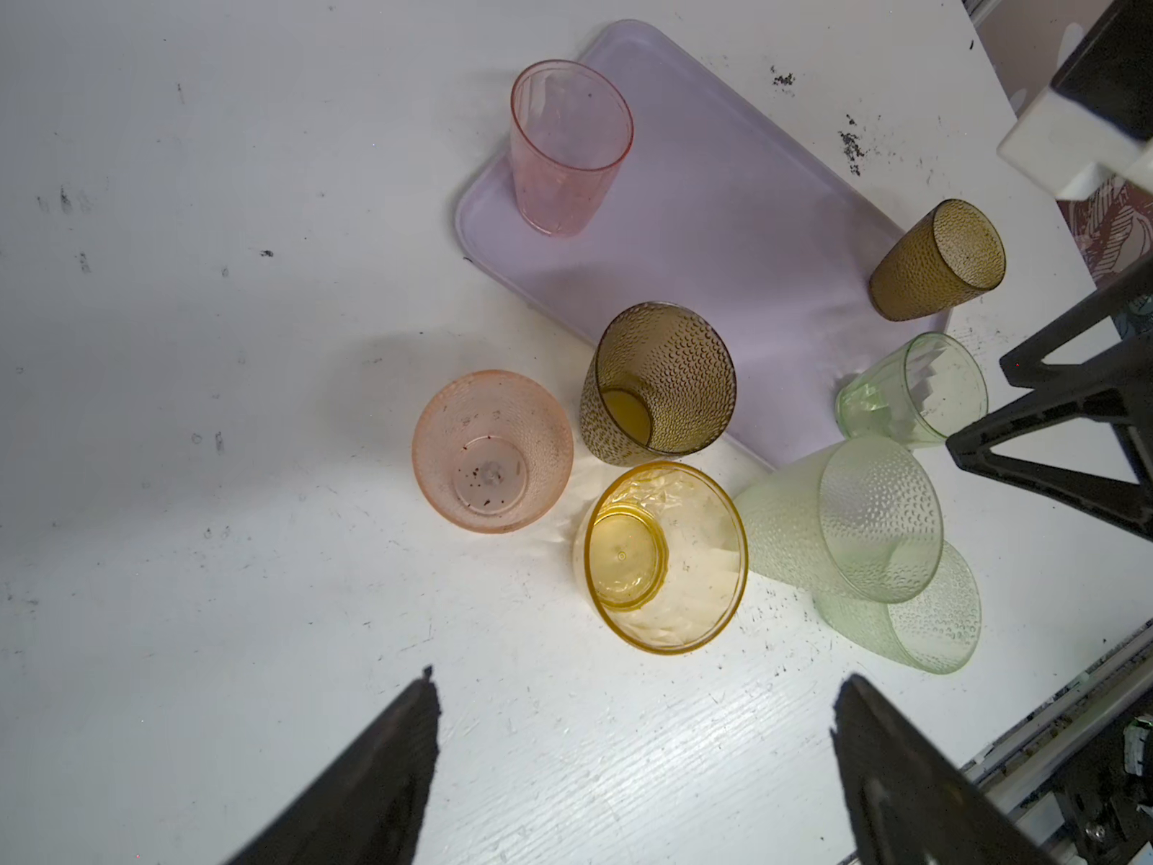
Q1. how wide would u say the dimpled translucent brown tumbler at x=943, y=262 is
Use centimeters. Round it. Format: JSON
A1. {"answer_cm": 7}

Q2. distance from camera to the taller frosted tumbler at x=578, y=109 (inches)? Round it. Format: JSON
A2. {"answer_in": 13}

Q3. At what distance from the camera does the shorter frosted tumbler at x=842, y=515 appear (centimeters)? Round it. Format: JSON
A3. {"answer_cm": 24}

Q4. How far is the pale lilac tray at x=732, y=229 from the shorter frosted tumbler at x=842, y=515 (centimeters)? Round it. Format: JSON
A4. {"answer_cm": 26}

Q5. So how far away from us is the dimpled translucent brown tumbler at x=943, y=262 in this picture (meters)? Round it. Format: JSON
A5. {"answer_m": 0.36}

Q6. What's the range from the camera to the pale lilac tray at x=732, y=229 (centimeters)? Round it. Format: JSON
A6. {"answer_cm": 41}

